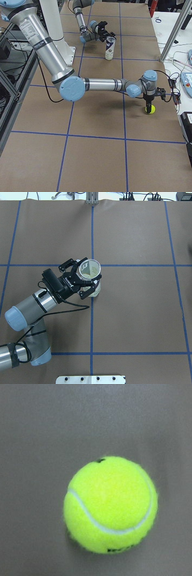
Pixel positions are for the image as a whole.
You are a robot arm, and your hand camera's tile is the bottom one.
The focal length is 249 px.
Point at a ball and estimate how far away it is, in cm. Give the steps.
Pixel: (110, 504)
Edges: (110, 456), (110, 553)
Span in pixels = 553 - 456 = 97 px
Physical span ≈ 6.4 cm
Depth = focal length · physical span / span in pixels = 249 · 6.4 / 97 = 16.4 cm
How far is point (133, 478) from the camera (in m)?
0.166
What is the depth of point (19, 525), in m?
0.202
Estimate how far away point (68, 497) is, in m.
0.169
